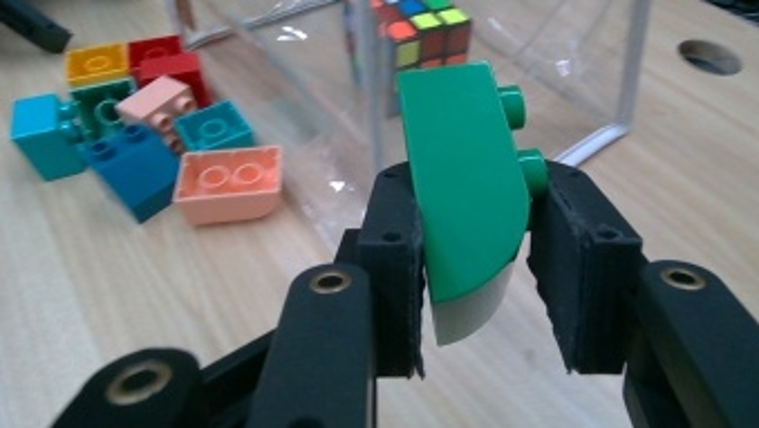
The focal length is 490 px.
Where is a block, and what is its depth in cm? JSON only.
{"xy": [229, 180], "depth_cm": 23.8}
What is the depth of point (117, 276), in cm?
22.2
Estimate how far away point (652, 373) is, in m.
0.067
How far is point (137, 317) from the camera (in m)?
0.210
